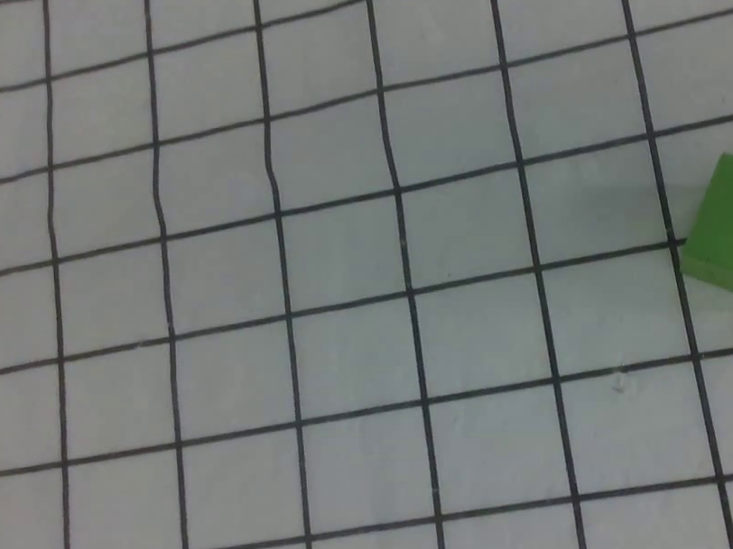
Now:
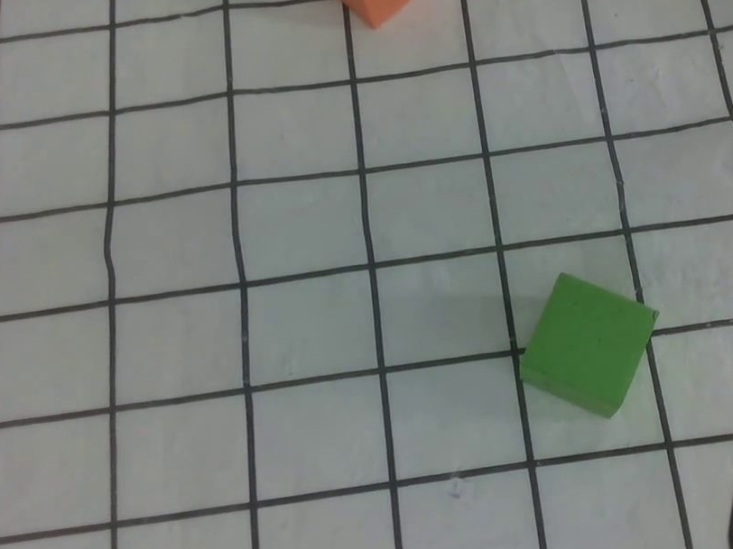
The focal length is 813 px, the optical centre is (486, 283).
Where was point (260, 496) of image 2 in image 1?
[430, 393]
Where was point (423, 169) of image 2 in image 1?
[567, 57]
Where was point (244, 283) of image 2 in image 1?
[398, 189]
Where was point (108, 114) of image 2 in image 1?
[255, 29]
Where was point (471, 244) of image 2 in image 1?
[621, 133]
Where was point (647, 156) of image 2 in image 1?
out of view
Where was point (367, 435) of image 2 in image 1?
[528, 332]
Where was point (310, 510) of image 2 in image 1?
[477, 405]
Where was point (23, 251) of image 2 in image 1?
[191, 172]
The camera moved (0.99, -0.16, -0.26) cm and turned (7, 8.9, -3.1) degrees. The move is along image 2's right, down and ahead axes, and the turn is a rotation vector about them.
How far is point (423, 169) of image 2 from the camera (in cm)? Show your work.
In image 1: (567, 57)
Lens distortion: small
Corrected for the turn = (567, 57) rotated by (-7, -8.9, 3.1) degrees = (449, 163)
Disparity in x = 449 - 423 = 26 px
Pixels from centre = 449 - 486 = -37 px
Depth = (focal length * move right - pixels from centre * move ahead) / disparity = (813 * 0.99 - (-37) * (-0.26)) / 26 = (804.87 - 9.62) / 26 = 795.25 / 26 = 30.6 cm
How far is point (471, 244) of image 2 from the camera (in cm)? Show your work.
In image 1: (621, 133)
Lens distortion: small
Corrected for the turn = (621, 133) rotated by (-7, -8.9, 3.1) degrees = (497, 239)
Disparity in x = 497 - 471 = 26 px
Pixels from centre = 497 - 486 = 11 px
Depth = (focal length * move right - pixels from centre * move ahead) / disparity = (813 * 0.99 - 11 * (-0.26)) / 26 = (804.87 - (-2.86)) / 26 = 807.73 / 26 = 31.1 cm
